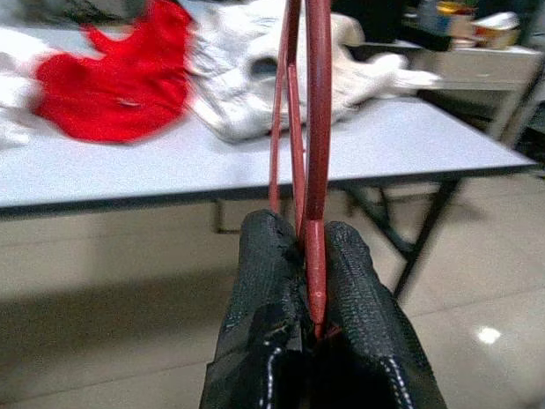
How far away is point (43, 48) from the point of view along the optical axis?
0.596 meters

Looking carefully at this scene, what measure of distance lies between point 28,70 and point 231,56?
10.21 inches

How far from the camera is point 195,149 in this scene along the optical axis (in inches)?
16.63

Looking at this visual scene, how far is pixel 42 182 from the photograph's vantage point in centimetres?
33.6

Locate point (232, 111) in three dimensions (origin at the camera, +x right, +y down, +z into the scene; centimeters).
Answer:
(-5.2, -12.0, 46.8)

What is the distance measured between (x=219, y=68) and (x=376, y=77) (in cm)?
24.8

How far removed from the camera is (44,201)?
317 millimetres

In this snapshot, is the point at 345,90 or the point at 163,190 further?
the point at 345,90

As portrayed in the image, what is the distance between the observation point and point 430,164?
47.8cm

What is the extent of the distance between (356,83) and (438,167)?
6.44 inches

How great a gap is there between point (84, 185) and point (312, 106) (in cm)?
33.2

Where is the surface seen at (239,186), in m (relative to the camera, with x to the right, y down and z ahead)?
(-0.035, -0.018, 0.376)

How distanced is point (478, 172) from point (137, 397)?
85.1 centimetres

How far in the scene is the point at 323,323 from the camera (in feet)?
0.213

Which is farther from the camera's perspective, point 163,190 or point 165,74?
point 165,74

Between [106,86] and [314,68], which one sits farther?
[106,86]

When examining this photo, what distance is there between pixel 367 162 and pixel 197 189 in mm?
219

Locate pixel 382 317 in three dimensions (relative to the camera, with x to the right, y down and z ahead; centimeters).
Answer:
(1.8, 1.9, 6.0)

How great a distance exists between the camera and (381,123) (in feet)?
1.852

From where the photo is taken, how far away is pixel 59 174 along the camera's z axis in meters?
0.350

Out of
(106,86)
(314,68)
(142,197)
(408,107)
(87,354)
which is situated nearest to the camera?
(314,68)

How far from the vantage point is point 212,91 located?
19.74 inches

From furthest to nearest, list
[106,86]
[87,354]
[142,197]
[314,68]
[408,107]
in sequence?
[87,354] → [408,107] → [106,86] → [142,197] → [314,68]
